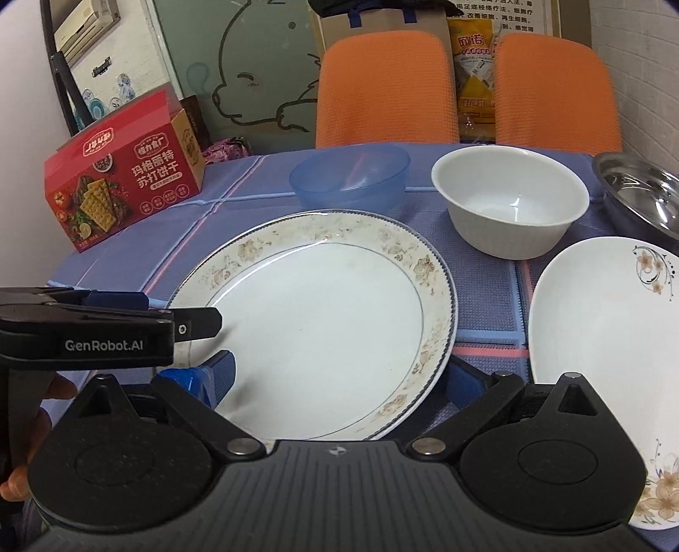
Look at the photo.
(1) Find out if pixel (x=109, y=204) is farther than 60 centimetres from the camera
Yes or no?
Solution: no
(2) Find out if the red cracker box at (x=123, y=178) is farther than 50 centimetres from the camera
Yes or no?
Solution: no
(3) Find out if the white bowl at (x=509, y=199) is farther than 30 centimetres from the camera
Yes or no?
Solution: no
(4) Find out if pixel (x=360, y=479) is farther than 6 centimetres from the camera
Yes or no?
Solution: no
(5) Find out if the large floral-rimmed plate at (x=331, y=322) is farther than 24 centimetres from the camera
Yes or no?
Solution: no
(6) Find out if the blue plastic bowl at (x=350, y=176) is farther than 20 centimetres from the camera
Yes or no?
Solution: yes
